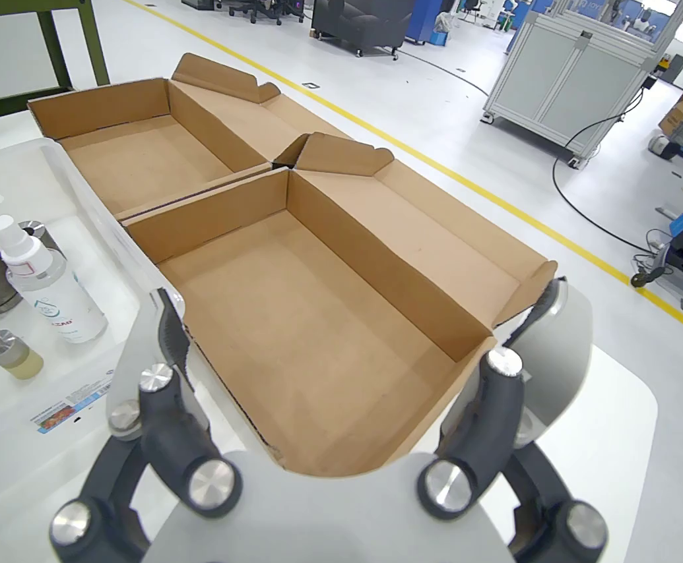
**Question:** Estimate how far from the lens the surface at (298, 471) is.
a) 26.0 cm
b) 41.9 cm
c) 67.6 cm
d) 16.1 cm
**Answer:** a)

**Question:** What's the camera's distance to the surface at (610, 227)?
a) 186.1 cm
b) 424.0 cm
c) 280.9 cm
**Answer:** a)

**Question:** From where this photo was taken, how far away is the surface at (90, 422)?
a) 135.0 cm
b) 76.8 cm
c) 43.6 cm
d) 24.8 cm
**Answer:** d)

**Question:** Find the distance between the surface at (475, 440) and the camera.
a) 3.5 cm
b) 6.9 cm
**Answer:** b)

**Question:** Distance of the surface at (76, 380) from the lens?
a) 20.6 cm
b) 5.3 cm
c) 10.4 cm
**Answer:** a)

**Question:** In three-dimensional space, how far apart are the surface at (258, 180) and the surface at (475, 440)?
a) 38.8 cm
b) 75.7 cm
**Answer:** a)

